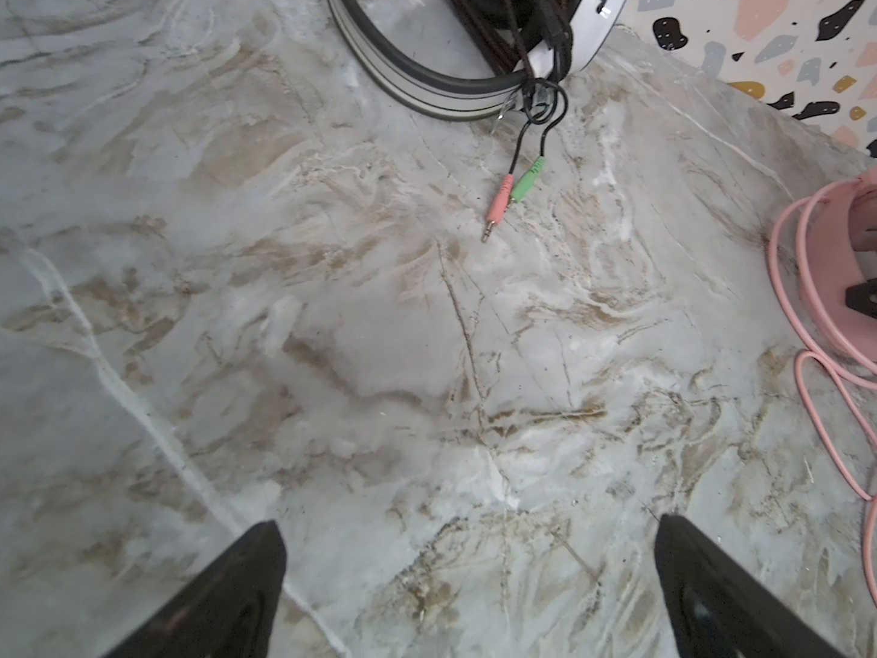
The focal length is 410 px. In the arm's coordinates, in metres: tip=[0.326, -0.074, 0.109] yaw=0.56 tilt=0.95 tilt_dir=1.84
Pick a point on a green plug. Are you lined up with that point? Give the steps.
Green plug: at (526, 180)
Spot straight below the gripper: (382, 535)
Error right in the image ≈ 0.074 m
Error up in the image ≈ 0.193 m
Image right, in the arm's axes = (cos(yaw), sin(yaw)) = (cos(0.56), sin(0.56)) = (0.847, 0.531)
Image up, in the arm's axes = (-sin(yaw), cos(yaw)) = (-0.531, 0.847)
Move = error right · image right + error up · image up = 0.074 · (0.847, 0.531) + 0.193 · (-0.531, 0.847) = (-0.040, 0.203) m
Target = tip + move = (0.326, -0.074) + (-0.040, 0.203) = (0.286, 0.129) m
Distance to move = √((-0.040)² + 0.203²) = 0.207 m
Lined up (within 0.02 m)? 0.207 ≥ 0.02, so no
